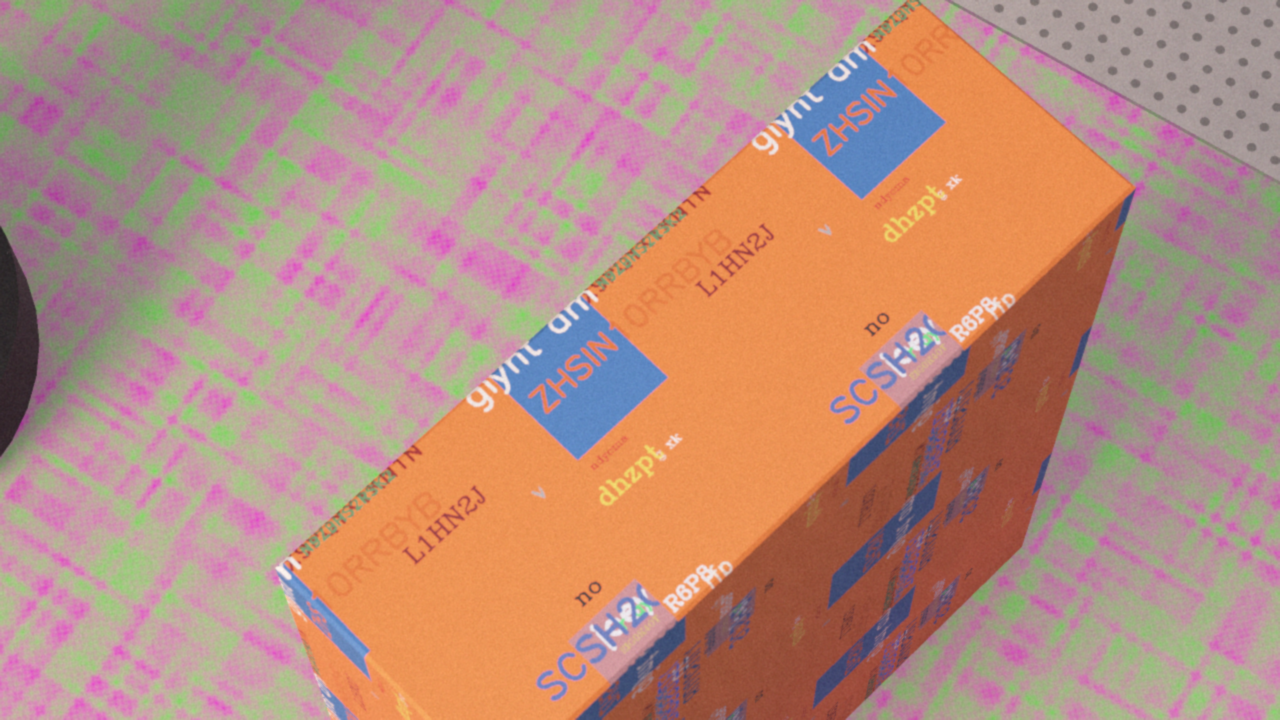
please estimate depth for the surface at x=1066, y=338
A. 14.7 inches B. 8.7 inches C. 24.9 inches D. 5.2 inches
C.

Depth-wise, how much farther is the surface at x=1125, y=608 than the surface at x=992, y=419?
A. 5.3 inches B. 11.3 inches
A.

What is the distance between the camera and the surface at x=840, y=522?
A. 34.1 inches B. 23.4 inches C. 16.1 inches D. 49.6 inches
B.

Determine whether the surface at x=551, y=289 or the surface at x=1014, y=432 is closer to the camera.
A. the surface at x=551, y=289 B. the surface at x=1014, y=432
B.

Find the distance between the surface at x=1085, y=134 and the camera.
A. 16.5 inches B. 32.2 inches
B.

What's the distance between the surface at x=992, y=419 and the surface at x=1014, y=432 in inches?
1.1 inches.

